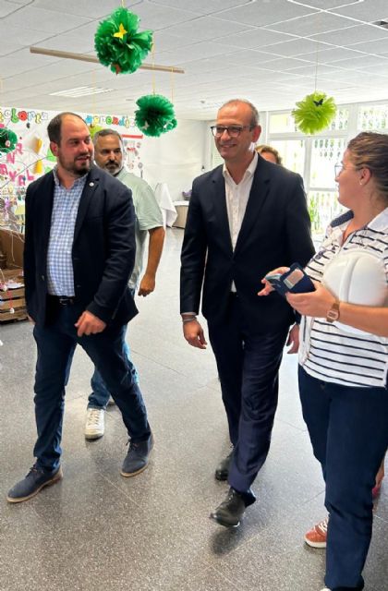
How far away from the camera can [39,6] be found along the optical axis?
4.17 meters

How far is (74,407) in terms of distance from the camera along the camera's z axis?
319cm

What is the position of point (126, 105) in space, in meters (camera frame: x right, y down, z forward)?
(-1.45, -4.05, 10.90)

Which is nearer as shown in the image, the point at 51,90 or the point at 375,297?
the point at 375,297

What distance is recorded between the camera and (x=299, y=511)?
7.31 feet

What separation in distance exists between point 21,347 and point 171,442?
1988 millimetres

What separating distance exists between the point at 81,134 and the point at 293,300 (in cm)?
119

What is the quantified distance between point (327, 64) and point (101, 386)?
17.1 ft

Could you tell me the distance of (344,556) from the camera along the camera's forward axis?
1595 millimetres

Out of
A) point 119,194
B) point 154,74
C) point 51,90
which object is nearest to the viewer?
point 119,194

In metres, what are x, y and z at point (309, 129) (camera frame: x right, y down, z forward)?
(1.00, -1.44, 4.45)

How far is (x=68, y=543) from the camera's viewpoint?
202 centimetres

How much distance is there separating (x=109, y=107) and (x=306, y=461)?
1038cm

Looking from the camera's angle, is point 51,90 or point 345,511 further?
point 51,90

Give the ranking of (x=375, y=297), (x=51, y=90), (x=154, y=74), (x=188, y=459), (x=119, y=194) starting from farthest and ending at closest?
(x=51, y=90) > (x=154, y=74) > (x=188, y=459) > (x=119, y=194) > (x=375, y=297)

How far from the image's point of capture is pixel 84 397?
333 cm

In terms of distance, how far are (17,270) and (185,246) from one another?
149 inches

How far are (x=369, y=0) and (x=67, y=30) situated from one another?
2758 millimetres

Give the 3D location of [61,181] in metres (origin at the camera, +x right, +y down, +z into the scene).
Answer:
(-0.56, -0.48, 2.17)

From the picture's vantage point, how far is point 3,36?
16.9 feet

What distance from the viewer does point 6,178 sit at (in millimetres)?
11227

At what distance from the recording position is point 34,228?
7.23 feet

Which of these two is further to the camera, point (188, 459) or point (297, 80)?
point (297, 80)
